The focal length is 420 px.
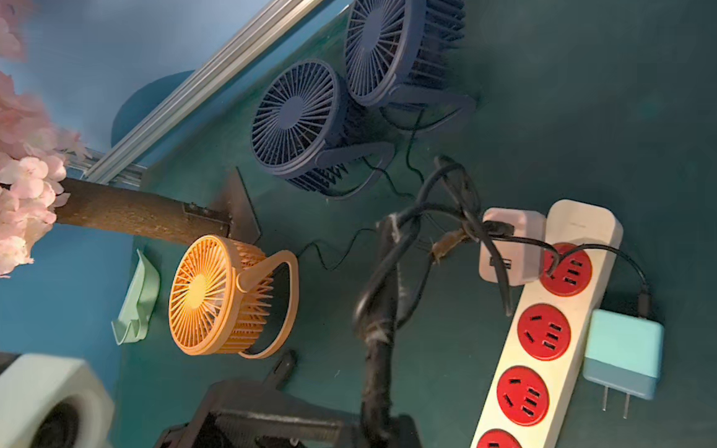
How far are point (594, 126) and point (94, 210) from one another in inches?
21.34

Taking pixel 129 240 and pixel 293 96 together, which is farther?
pixel 129 240

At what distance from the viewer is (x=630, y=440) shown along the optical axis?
0.282 metres

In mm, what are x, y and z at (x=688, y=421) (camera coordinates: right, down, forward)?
(209, 117, 266)

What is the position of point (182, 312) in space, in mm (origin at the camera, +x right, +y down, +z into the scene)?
(-216, 101, 515)

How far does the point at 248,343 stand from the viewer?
50.2 cm

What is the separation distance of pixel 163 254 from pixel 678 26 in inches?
31.61

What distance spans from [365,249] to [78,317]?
2.248ft

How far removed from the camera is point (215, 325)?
1.516 ft

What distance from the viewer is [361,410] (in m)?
0.091

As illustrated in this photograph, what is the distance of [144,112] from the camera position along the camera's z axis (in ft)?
2.672

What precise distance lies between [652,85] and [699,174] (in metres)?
0.076

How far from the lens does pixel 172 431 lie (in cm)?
17.2

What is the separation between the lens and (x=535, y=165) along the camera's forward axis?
365 millimetres

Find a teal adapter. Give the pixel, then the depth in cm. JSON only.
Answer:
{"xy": [625, 354], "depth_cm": 27.5}

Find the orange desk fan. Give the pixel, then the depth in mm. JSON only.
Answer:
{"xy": [216, 302], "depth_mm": 469}

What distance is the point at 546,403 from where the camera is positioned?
29.4 cm

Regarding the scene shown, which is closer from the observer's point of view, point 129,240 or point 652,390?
point 652,390

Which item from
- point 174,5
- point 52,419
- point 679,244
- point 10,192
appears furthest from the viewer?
point 174,5

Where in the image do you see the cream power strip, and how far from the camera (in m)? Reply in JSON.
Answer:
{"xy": [537, 379], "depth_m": 0.301}
